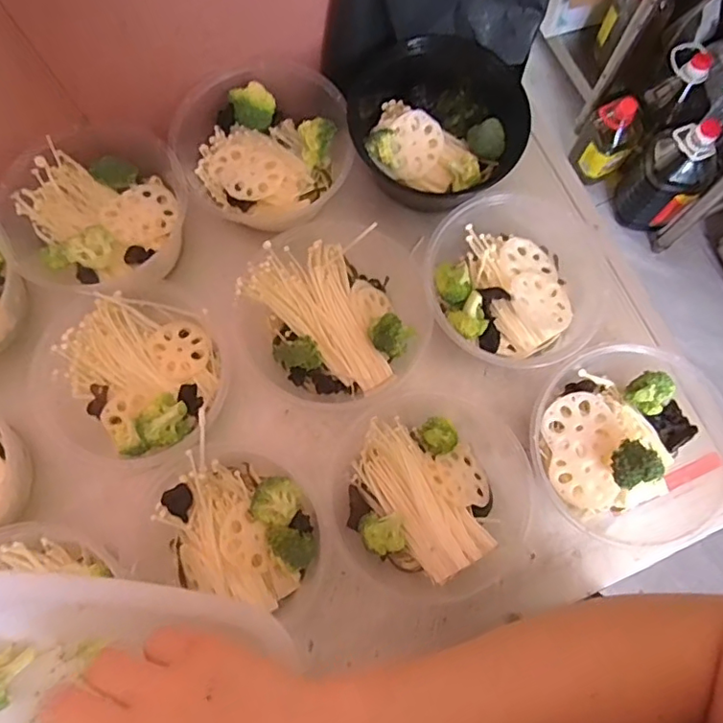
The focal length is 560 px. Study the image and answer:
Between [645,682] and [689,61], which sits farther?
[689,61]

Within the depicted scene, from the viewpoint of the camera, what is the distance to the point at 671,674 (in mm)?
256

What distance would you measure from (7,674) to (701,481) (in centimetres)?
51.8

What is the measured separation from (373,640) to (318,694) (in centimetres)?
25.8

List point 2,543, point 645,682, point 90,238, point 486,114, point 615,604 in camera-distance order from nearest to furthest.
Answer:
point 645,682
point 615,604
point 2,543
point 90,238
point 486,114

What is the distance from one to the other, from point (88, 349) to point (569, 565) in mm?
471

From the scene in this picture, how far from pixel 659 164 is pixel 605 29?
40.9cm

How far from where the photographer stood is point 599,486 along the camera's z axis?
18.06 inches

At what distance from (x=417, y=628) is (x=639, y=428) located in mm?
265

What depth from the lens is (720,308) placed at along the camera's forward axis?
4.875 feet

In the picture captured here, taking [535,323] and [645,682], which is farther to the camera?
[535,323]

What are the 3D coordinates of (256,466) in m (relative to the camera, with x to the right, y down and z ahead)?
(-0.092, 0.093, 0.489)

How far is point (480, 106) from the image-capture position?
570mm

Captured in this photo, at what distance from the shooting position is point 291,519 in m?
0.450

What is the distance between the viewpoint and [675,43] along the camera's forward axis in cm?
145.4

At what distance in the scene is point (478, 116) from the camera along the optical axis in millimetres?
573

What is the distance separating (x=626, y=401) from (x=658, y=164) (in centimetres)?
113.8

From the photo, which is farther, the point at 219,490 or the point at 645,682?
the point at 219,490

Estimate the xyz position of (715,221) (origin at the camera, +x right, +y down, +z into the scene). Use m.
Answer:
(1.077, -0.422, 1.677)

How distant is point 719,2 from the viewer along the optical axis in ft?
4.766

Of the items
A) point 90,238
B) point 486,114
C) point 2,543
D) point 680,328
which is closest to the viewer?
point 2,543

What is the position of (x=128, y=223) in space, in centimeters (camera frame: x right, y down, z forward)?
(-21.5, -12.6, 52.6)

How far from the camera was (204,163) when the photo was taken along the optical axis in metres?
0.546
